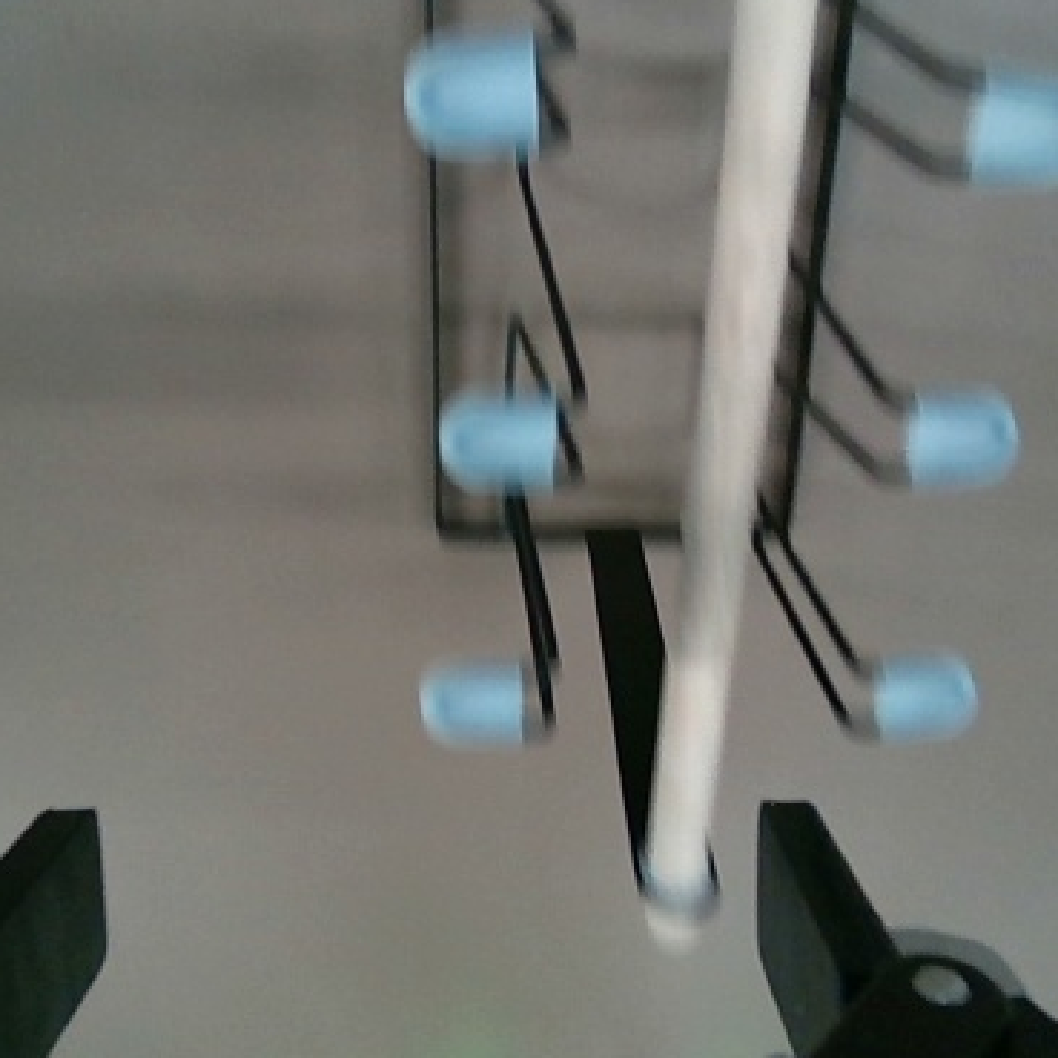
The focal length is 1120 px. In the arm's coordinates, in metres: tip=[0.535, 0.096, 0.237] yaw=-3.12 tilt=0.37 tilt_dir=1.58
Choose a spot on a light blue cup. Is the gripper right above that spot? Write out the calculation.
Light blue cup: pixel (474, 84)
Where the gripper would land: (474, 278)
Offset right in the picture ≈ 0.007 m
Offset up in the picture ≈ 0.091 m
Picture right, in the arm's axes = (cos(yaw), sin(yaw)) = (cos(-3.12), sin(-3.12)) = (-1.000, -0.022)
Picture up, in the arm's axes = (-sin(yaw), cos(yaw)) = (0.022, -1.000)
Move = offset right × picture right + offset up × picture up = 0.007 × (-1.000, -0.022) + 0.091 × (0.022, -1.000) = (-0.005, -0.091) m
Goal = tip + move = (0.535, 0.096) + (-0.005, -0.091) = (0.530, 0.005) m
Length of the move = √((-0.005)² + (-0.091)²) = 0.091 m
Lined up (within 0.02 m)? 0.091 ≥ 0.02, so no
